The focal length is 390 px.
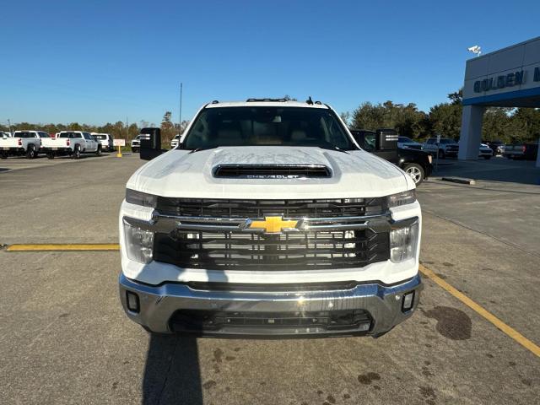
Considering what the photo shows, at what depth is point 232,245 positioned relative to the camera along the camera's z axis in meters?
2.43

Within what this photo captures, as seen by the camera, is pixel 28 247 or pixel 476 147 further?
pixel 476 147

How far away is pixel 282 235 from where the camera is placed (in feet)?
7.94

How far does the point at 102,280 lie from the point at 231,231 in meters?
2.63

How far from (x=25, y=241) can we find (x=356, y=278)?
530 cm

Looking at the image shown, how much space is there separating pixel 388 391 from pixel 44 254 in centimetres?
462

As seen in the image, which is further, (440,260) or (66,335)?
(440,260)

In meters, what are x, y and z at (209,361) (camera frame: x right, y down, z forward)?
(-0.44, 1.15, 2.85)

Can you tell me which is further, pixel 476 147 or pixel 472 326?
pixel 476 147

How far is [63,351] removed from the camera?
9.67ft

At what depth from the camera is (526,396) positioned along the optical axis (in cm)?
251

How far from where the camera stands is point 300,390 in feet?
8.36

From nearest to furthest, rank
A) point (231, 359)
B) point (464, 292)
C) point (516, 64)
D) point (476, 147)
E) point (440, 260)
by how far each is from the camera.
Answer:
point (231, 359), point (464, 292), point (440, 260), point (516, 64), point (476, 147)

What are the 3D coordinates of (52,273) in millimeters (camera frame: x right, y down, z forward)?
(-2493, 818, 4500)

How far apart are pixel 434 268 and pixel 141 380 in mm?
3689

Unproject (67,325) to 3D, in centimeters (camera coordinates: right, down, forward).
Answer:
(-173, 105, 334)

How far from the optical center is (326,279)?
7.82 feet

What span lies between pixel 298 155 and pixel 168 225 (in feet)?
3.85

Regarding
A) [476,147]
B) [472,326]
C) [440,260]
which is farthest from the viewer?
[476,147]

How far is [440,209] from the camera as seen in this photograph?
29.3ft

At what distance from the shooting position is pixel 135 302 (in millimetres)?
2463

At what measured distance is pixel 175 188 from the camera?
2377 millimetres

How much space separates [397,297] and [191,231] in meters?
1.35
